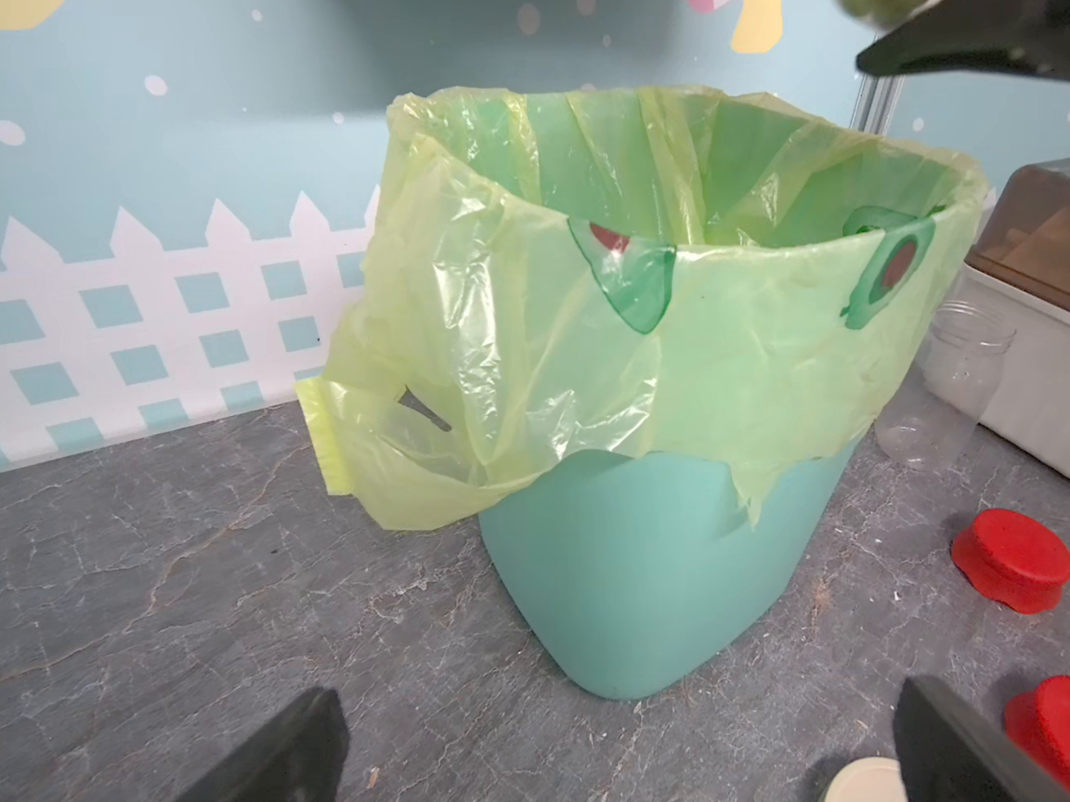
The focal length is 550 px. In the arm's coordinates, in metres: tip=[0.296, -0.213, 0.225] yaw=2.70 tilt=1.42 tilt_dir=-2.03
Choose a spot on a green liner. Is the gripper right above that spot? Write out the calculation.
Green liner: at (671, 343)
Spot straight below the gripper: below the image
Gap right in the image ≈ 0.013 m
Gap up in the image ≈ 0.084 m
Image right, in the arm's axes = (cos(yaw), sin(yaw)) = (cos(2.70), sin(2.70)) = (-0.904, 0.427)
Image up, in the arm's axes = (-sin(yaw), cos(yaw)) = (-0.427, -0.904)
Move = gap right * image right + gap up * image up = 0.013 * (-0.904, 0.427) + 0.084 * (-0.427, -0.904) = (-0.048, -0.070) m
Target = tip + move = (0.296, -0.213) + (-0.048, -0.070) = (0.248, -0.283) m
Length of the move = sqrt((-0.048)^2 + (-0.070)^2) = 0.085 m
Lined up (within 0.02 m)? 0.085 >= 0.02, so no
